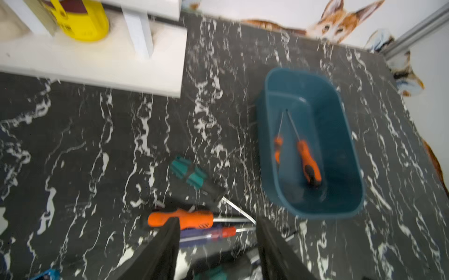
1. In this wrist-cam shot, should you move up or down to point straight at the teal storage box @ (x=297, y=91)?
Up
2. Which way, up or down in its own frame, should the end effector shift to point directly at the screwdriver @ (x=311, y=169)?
Down
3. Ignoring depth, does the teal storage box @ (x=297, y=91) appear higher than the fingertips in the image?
Yes
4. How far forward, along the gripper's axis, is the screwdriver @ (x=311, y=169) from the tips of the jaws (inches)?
About 6.9 inches
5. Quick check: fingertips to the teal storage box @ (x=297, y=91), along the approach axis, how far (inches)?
About 11.7 inches
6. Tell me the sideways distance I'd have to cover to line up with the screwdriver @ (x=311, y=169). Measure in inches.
6.8 inches to the right
